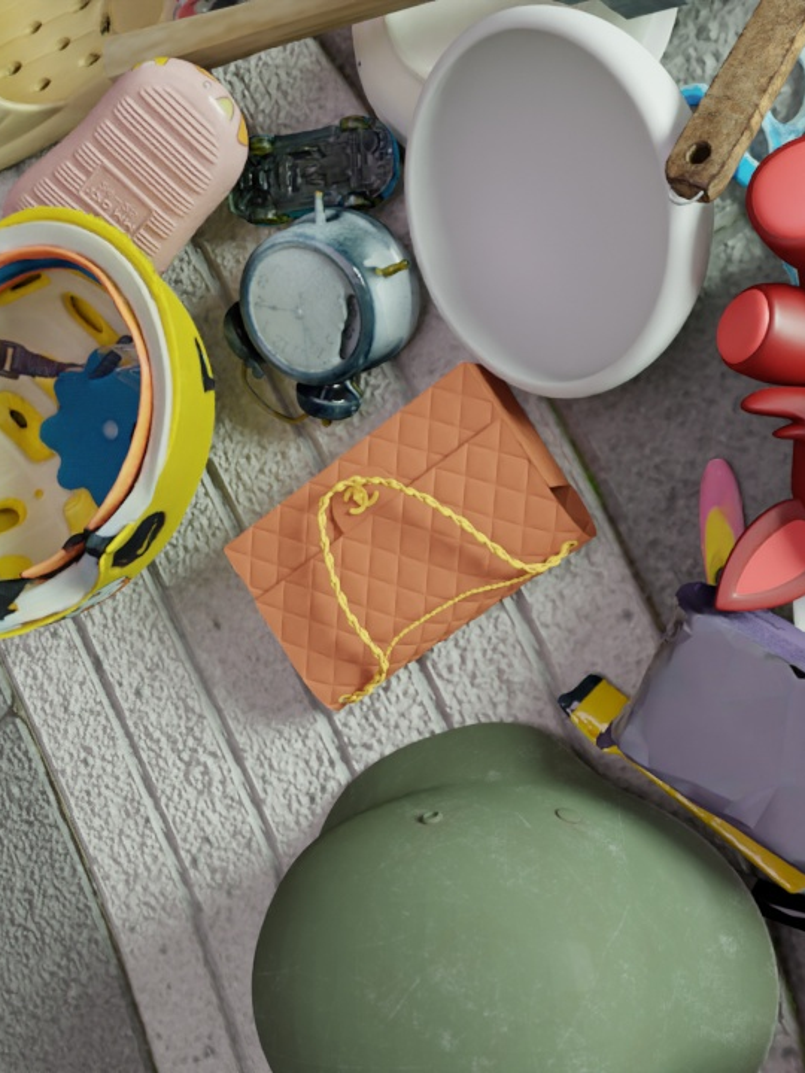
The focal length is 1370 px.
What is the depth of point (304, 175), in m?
0.73
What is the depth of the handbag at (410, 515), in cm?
71.1
